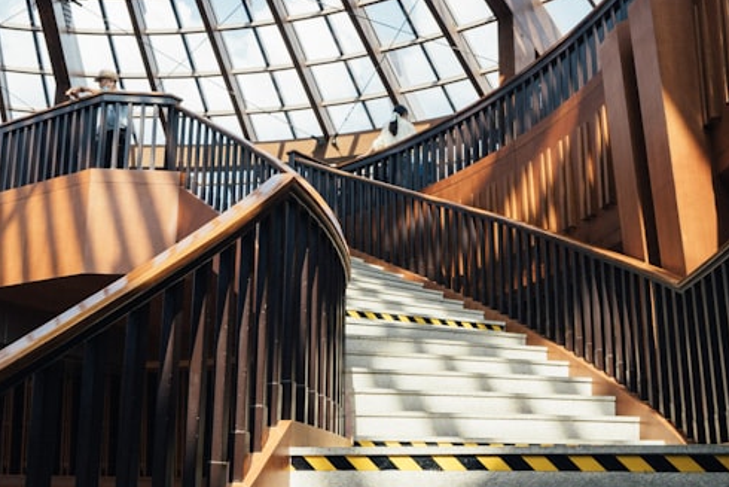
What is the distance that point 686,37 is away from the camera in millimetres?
6012

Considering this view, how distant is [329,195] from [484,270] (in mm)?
3553

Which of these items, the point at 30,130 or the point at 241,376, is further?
the point at 30,130

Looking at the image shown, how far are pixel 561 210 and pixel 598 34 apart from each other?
153 cm

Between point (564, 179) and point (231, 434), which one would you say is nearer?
point (231, 434)

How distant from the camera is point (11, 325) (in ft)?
24.4

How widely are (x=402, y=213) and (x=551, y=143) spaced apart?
187 centimetres

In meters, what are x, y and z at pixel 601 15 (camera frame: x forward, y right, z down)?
(7.43, 2.01, -1.91)

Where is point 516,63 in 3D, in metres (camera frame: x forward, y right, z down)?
(13.27, 2.32, -2.71)

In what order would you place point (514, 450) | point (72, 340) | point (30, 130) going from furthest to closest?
point (30, 130) > point (514, 450) > point (72, 340)

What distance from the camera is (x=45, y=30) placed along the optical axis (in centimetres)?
1572

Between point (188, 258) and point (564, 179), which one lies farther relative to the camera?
point (564, 179)

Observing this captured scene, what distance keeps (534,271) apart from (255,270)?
14.0ft

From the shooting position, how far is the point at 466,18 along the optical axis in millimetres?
15558

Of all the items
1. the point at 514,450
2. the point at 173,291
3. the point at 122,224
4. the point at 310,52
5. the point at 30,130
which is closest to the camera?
the point at 173,291

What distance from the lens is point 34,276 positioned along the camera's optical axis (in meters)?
6.82

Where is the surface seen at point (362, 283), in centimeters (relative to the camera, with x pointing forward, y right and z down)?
(749, -2, 37)

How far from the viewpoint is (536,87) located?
28.9ft

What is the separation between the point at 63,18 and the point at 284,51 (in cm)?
429

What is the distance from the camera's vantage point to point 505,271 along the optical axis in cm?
706

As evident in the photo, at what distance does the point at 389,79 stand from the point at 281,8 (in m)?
2.52

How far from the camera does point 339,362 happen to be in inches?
142

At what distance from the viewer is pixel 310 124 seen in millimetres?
18194
